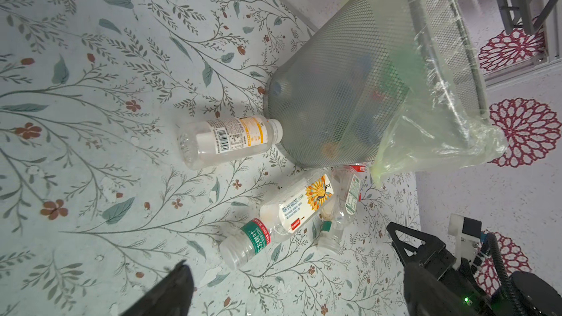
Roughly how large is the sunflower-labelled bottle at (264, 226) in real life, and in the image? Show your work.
Actual size ≈ 19.9 cm
Opposite edges: (221, 255), (331, 182)
Size in the image = √((331 - 221)² + (255 - 182)²) = 132 px
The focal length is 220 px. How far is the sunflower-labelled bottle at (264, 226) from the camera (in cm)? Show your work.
Distance = focal length × actual size / size in the image = 220 × 19.9 / 132 = 33.2 cm
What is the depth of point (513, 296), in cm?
27.5
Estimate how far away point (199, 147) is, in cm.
27.1
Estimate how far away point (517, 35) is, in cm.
60.6
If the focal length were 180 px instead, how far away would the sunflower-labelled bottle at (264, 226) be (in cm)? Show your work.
Distance = focal length × actual size / size in the image = 180 × 19.9 / 132 = 27.1 cm
